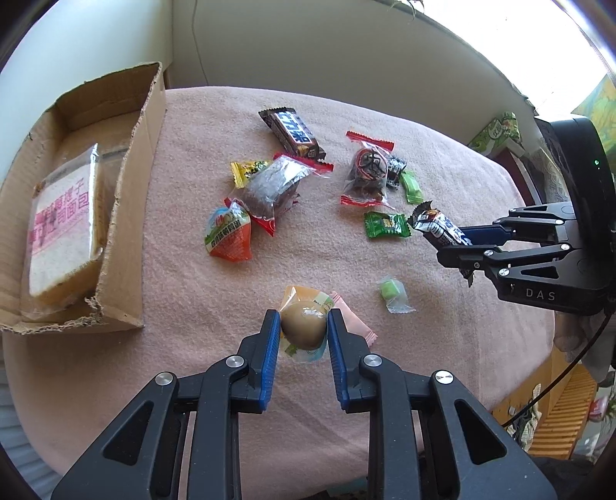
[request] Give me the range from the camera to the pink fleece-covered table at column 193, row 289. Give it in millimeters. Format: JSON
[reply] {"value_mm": 147}
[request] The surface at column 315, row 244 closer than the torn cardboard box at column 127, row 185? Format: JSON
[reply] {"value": false}
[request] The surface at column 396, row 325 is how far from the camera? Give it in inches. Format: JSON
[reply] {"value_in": 6.8}
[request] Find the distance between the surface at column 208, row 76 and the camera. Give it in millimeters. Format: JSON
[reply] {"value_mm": 499}
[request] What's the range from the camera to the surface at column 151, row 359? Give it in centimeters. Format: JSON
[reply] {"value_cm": 12.2}
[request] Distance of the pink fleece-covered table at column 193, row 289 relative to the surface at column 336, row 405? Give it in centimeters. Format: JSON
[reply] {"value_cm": 12.8}
